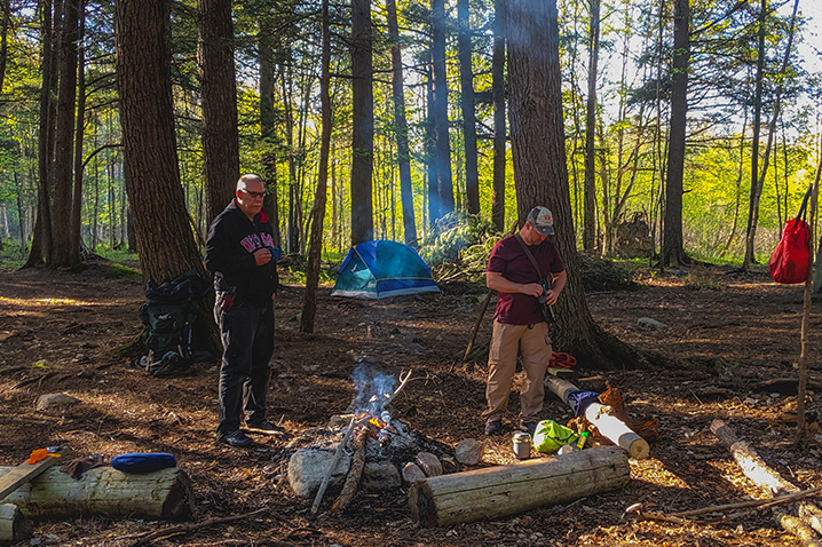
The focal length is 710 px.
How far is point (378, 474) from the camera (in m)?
5.184
